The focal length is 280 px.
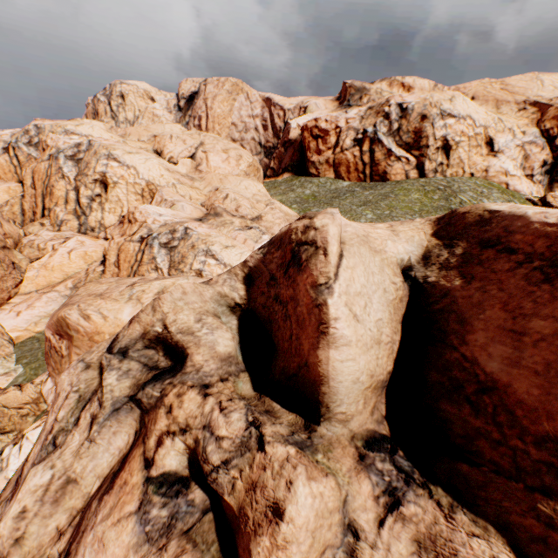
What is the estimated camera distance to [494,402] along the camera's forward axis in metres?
2.76

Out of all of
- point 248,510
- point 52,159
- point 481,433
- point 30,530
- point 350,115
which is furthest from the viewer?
point 350,115

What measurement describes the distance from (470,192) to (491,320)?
51775 millimetres

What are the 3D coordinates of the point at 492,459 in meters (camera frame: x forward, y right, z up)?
(2.54, 1.94, -1.65)

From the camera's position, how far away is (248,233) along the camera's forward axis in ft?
95.9

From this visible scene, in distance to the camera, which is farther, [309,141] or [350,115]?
[309,141]

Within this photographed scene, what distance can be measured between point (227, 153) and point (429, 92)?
38.6 m

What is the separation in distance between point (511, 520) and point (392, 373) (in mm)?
1668

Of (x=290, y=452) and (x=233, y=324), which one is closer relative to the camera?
(x=290, y=452)

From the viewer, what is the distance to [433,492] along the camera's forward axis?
8.75ft

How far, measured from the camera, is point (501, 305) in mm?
3086

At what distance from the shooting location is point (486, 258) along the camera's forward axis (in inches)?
141

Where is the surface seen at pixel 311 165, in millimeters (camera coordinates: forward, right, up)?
(57812, 6775, 23577)

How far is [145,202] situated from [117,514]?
42.7m

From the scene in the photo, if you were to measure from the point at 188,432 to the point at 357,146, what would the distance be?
57495 mm

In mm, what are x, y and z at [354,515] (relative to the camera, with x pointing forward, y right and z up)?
(2553, 690, -2166)

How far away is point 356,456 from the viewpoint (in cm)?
310

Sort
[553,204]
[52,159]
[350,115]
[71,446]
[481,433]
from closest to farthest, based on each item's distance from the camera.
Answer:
1. [481,433]
2. [71,446]
3. [52,159]
4. [553,204]
5. [350,115]

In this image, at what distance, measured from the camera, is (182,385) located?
152 inches

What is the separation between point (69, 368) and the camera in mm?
5648

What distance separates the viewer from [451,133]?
47.1 metres

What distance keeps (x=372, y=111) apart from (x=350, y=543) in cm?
6236

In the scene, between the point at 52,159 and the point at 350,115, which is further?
the point at 350,115
